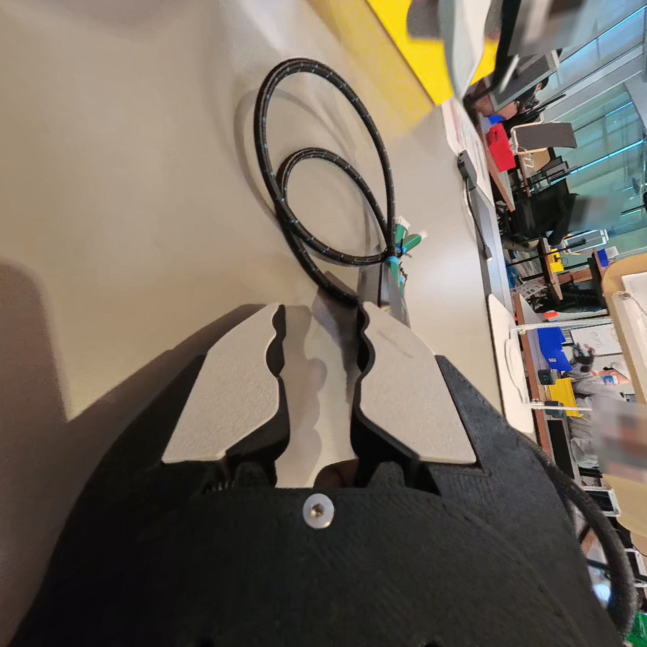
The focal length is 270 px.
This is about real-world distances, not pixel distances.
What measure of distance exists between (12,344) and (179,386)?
5.5 cm

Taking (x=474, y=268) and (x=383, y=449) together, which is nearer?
(x=383, y=449)

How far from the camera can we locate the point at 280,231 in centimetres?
17.1

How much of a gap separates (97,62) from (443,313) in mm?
334

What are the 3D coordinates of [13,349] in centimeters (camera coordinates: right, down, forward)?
(-9.6, 0.8, 8.4)

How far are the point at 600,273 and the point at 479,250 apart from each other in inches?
231.46

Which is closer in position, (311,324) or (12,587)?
(12,587)

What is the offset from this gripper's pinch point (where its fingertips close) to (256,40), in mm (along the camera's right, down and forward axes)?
(-46, -193, 49)

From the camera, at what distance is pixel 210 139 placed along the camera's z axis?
150 mm

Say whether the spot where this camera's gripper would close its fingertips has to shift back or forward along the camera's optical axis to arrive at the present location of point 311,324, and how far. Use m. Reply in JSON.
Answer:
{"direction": "forward", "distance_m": 0.029}

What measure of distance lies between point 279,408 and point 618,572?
109mm

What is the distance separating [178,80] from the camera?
0.470ft

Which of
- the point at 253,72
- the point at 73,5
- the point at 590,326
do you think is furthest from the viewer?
the point at 590,326

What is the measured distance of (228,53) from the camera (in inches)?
6.74

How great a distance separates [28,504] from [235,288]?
4.05 inches

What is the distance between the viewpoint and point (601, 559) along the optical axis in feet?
4.45

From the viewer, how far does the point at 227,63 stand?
6.66 inches

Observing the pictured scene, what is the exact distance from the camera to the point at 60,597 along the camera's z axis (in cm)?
4.3

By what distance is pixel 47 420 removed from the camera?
86mm

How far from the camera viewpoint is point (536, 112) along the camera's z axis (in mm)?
2738

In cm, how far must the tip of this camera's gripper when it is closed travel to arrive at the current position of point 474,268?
41.0

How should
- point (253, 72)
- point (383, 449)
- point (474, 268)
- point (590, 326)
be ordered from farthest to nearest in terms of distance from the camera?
point (590, 326) → point (474, 268) → point (253, 72) → point (383, 449)

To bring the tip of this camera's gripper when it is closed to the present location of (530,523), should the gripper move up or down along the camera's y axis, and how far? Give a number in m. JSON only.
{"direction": "down", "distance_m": 0.047}

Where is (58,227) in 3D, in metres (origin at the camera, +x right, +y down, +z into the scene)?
(-0.095, -0.034, 0.098)

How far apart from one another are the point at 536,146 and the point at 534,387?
2185mm

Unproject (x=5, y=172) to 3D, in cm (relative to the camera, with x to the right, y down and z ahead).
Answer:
(-10.7, -5.1, 9.1)
